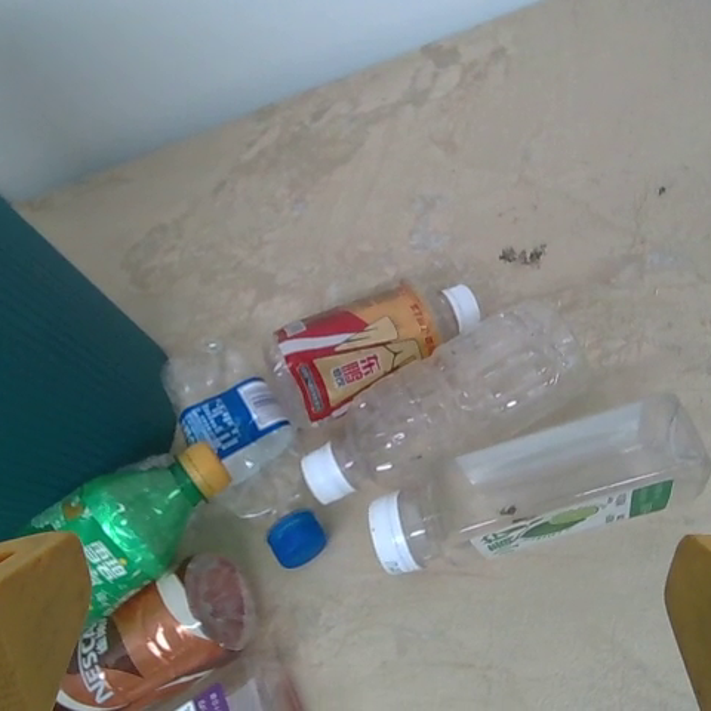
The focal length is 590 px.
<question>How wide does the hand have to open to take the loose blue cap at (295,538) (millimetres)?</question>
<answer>about 30 millimetres</answer>
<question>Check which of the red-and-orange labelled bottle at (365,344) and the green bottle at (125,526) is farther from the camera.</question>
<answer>the red-and-orange labelled bottle</answer>
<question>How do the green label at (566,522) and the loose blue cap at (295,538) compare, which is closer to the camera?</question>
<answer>the green label</answer>
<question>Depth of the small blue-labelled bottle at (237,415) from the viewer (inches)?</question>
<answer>about 14.1 inches</answer>
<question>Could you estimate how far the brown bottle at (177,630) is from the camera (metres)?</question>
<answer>about 0.286 metres</answer>
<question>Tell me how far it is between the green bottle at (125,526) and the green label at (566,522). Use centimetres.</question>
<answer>about 21.7 centimetres</answer>
